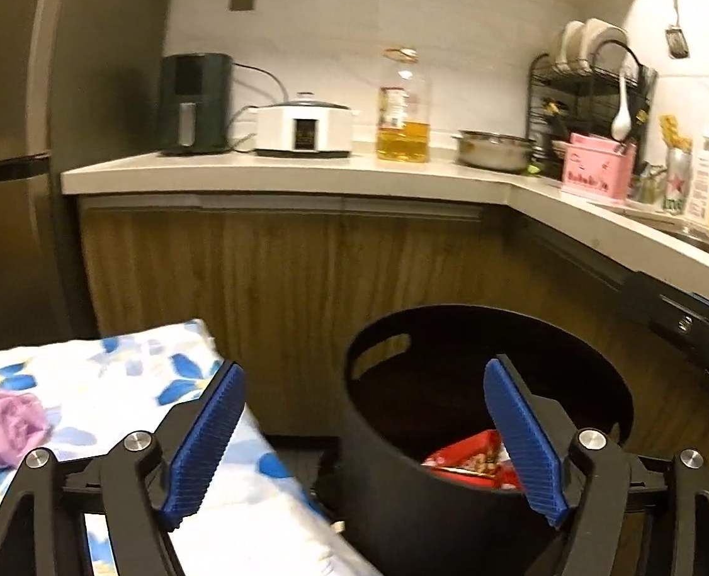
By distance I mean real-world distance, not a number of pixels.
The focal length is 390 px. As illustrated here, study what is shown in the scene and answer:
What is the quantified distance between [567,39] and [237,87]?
106.7cm

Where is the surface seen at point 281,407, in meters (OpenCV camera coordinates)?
(-0.187, 0.305, 0.933)

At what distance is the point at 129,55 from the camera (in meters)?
0.805

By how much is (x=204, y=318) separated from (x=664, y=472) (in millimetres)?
859

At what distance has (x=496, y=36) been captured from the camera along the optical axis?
3.546ft

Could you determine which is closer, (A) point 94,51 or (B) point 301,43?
(A) point 94,51

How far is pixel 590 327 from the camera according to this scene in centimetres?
49.5

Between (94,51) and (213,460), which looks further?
(94,51)

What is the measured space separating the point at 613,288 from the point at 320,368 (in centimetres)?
65.3

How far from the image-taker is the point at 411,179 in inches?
28.17

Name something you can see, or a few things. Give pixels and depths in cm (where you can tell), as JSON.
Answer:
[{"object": "red wrapper", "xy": [471, 455], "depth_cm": 36.4}, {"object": "purple wad", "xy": [9, 427]}, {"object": "floral cloth", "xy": [75, 389], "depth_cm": 29.9}]

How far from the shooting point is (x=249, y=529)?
20.6cm

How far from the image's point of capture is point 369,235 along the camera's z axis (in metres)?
0.771

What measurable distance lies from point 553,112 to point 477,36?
0.607 m

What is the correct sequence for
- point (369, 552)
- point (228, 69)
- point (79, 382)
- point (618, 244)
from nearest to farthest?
point (369, 552) → point (79, 382) → point (618, 244) → point (228, 69)

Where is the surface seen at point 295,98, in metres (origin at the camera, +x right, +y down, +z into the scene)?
(-0.196, -0.613, 1.130)

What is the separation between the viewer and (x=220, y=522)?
0.676 ft

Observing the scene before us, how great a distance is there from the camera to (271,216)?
2.427 feet
